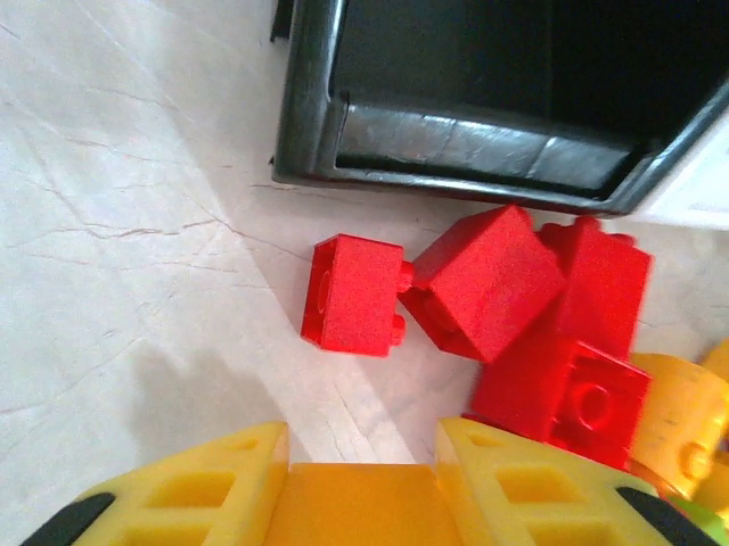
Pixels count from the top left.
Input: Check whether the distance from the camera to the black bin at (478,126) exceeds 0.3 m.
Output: Nope
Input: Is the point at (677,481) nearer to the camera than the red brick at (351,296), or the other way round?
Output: The red brick at (351,296), I think.
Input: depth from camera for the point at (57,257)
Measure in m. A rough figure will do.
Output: Roughly 0.13 m.
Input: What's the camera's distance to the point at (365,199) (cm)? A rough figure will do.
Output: Roughly 15 cm.
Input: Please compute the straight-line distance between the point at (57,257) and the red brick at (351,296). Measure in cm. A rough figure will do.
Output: Around 9 cm, point to point.
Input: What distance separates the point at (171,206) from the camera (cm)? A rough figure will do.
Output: Estimated at 14 cm.
